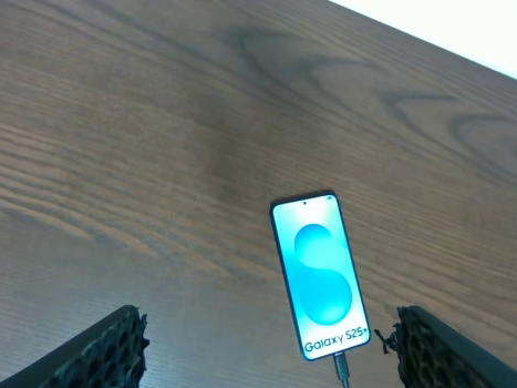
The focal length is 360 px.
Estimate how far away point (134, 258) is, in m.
0.335
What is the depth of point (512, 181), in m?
0.453
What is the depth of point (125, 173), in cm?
34.7
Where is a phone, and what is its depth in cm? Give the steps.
Position in the image: (329, 315)
Endpoints: (301, 195), (337, 351)
Size in the image = √((337 − 301)² + (351 − 195)²) = 160 px
True size ≈ 16.1 cm
Depth = focal length × true size ÷ size in the image = 360 × 16.1 ÷ 160 = 36.2 cm
